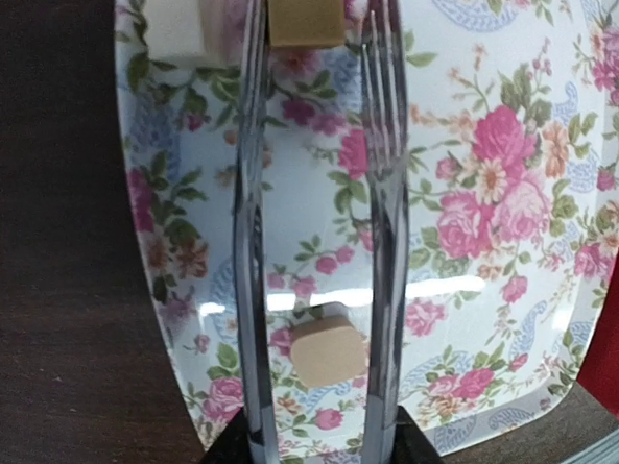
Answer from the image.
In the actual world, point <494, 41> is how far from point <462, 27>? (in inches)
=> 0.6 inches.
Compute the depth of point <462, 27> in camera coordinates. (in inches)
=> 4.1 inches.
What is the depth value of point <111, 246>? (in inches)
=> 4.4 inches.
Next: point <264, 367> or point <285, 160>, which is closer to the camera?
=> Point <264, 367>.
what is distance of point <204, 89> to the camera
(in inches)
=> 3.9 inches.
